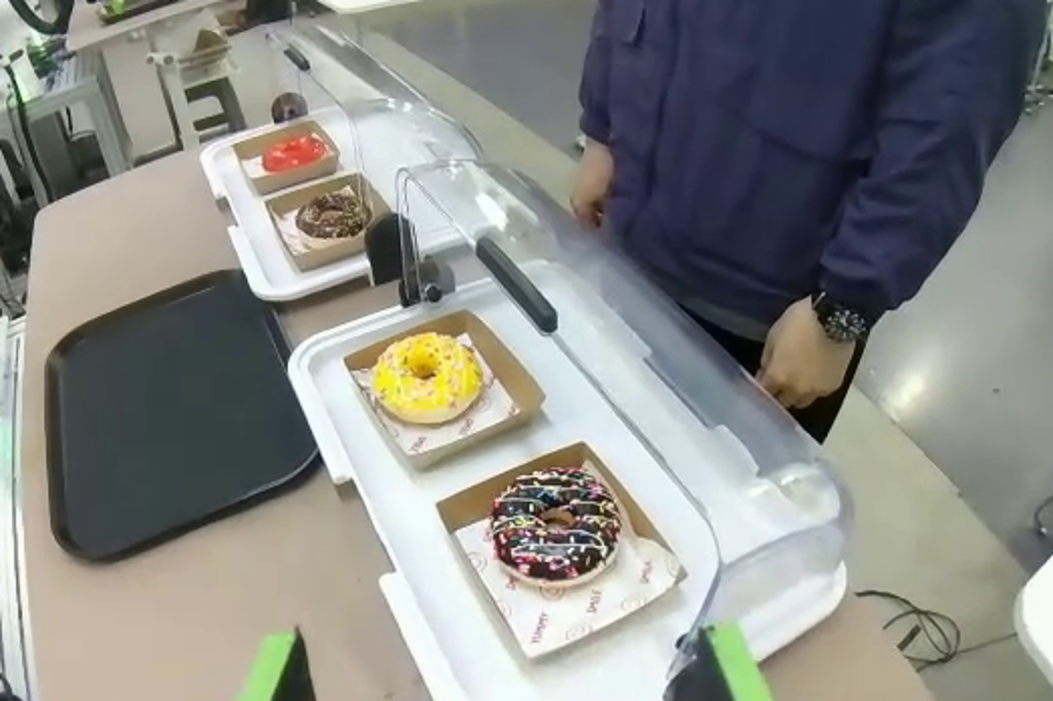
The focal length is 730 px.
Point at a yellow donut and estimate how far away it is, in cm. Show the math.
Position in the image: (425, 373)
Opposite edges: (373, 378), (482, 378)
Size in pixels = 482 - 373 = 109 px
True size ≈ 9.4 cm
Distance from the camera = focal length * true size / size in pixels = 730 * 9.4 / 109 = 63.0 cm
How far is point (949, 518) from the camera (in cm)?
138.0
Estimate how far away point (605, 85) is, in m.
0.740
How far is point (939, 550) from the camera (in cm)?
134.2
